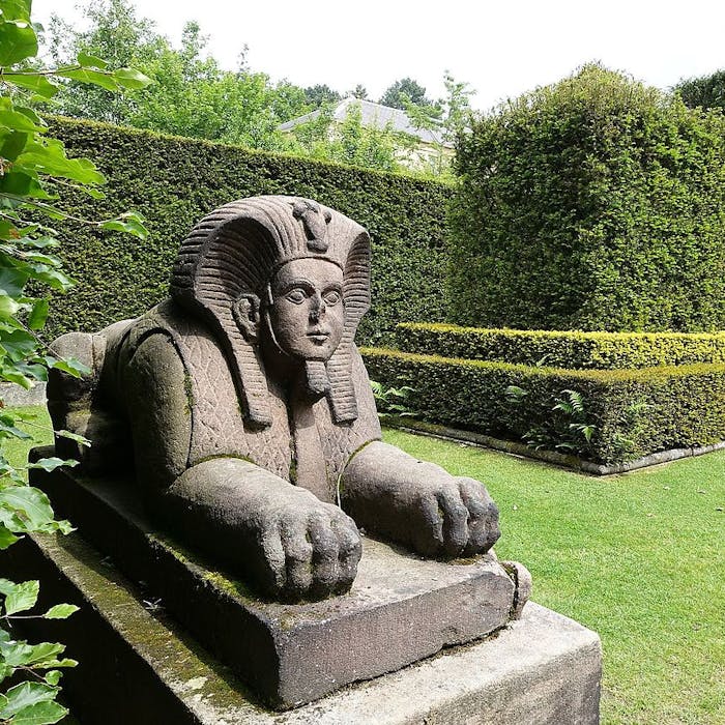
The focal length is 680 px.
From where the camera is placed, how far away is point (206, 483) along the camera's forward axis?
7.00ft

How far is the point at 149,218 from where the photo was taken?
9922 mm

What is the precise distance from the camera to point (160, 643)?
2.03 m

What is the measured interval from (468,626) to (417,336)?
303 inches

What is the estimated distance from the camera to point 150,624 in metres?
2.13

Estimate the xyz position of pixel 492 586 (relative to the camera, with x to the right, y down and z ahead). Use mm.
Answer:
(407, 702, 2127)

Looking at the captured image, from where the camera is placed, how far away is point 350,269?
2621mm

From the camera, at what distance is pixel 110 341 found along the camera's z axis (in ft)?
10.2

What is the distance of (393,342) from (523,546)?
25.9 ft

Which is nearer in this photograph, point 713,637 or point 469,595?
point 469,595

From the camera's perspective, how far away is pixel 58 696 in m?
2.75

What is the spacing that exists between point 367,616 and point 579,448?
5537mm

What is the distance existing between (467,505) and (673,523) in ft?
11.9

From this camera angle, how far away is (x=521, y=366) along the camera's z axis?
7.73 m

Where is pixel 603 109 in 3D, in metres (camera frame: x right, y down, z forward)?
(2.96, -3.11, 8.36)

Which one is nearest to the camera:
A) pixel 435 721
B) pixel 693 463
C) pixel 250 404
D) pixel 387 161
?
pixel 435 721

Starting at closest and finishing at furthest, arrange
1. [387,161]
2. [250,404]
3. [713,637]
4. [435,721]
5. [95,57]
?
[95,57] < [435,721] < [250,404] < [713,637] < [387,161]

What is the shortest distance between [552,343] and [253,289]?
19.9ft

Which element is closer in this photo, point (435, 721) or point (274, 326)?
point (435, 721)

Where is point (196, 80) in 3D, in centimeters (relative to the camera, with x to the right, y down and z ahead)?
(-516, -876, 2109)

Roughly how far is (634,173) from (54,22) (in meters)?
27.0

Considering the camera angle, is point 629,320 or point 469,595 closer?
point 469,595

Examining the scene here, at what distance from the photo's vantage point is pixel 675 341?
8.43 m
